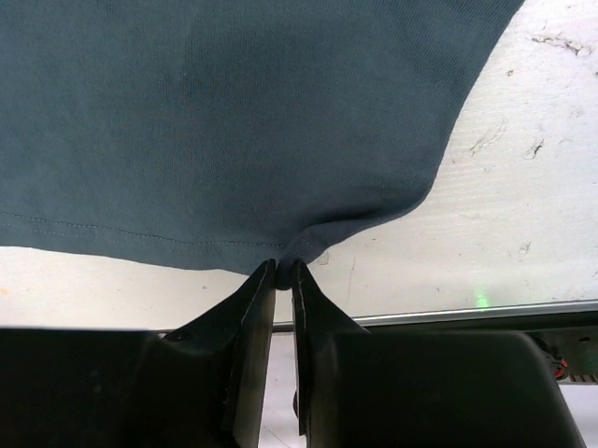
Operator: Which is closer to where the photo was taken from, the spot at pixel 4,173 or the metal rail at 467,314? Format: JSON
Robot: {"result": "spot at pixel 4,173"}
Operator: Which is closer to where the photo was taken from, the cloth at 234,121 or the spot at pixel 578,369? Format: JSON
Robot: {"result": "cloth at 234,121"}
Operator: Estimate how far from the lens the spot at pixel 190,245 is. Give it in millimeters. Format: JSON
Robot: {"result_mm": 169}
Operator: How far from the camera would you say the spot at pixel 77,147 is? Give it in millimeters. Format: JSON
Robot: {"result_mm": 133}
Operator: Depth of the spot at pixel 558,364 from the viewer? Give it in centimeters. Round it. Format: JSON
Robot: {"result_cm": 24}
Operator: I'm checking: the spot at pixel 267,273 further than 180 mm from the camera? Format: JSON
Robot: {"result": false}
